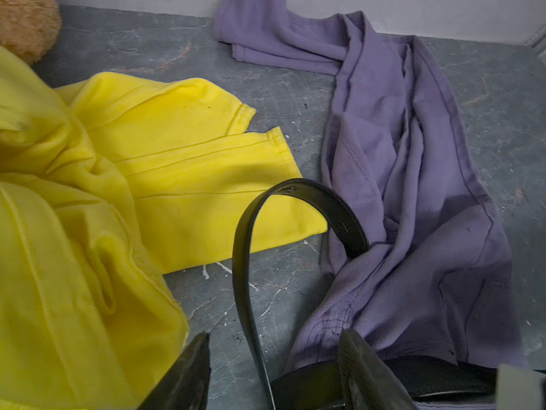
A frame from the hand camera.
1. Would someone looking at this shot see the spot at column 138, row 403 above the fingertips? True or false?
false
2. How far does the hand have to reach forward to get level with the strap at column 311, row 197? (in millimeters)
195 mm
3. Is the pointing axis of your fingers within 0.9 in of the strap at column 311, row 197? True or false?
false
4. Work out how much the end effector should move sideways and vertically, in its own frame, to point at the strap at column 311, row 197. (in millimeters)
right 41 mm / down 28 mm
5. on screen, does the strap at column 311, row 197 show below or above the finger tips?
above
